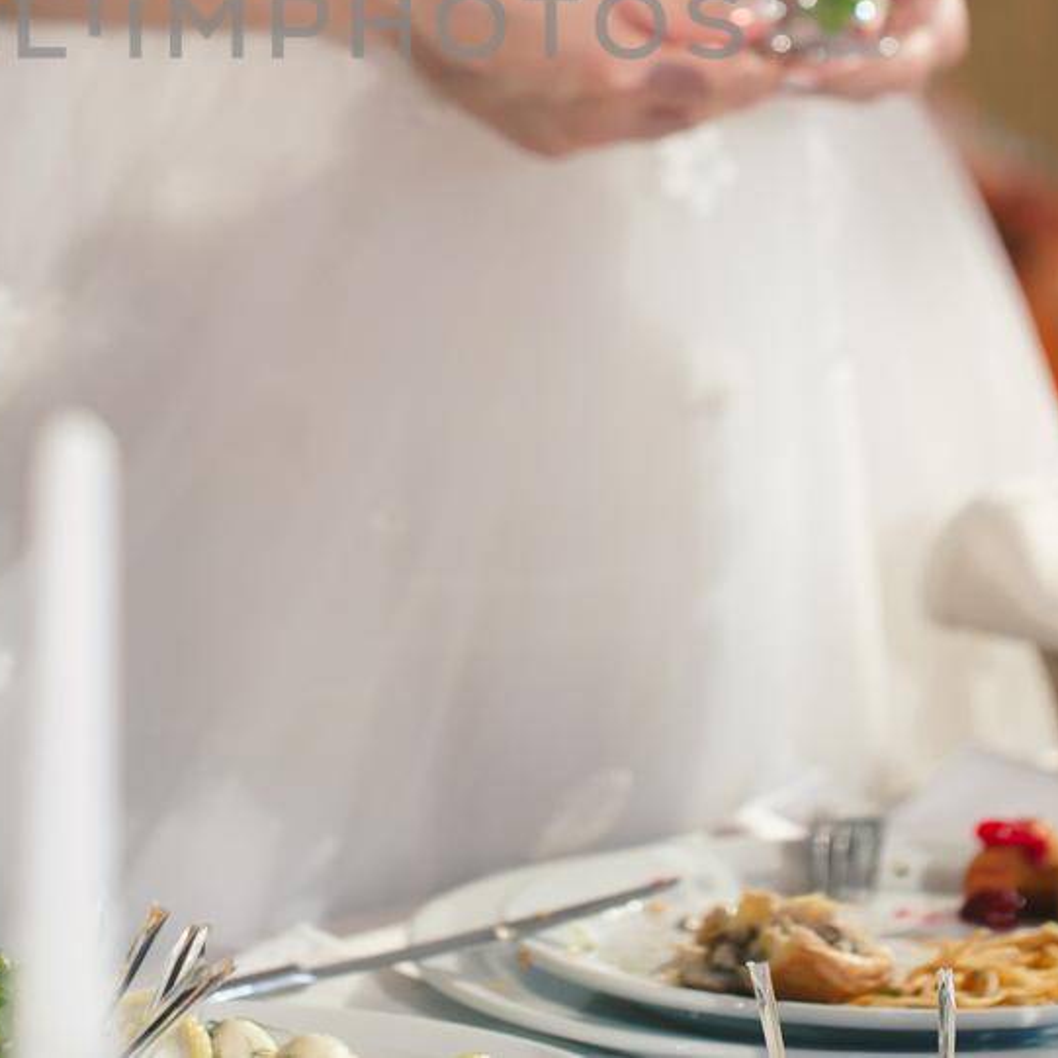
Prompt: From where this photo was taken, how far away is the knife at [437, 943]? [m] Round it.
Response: 1.44 metres

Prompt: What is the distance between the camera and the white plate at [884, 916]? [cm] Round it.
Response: 148 centimetres

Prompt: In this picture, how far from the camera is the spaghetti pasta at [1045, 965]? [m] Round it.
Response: 1.40 metres

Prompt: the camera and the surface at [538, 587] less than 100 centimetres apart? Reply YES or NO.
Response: NO

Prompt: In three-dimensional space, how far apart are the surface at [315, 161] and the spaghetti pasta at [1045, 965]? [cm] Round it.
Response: 57 centimetres

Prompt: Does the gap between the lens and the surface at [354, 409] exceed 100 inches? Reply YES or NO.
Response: NO

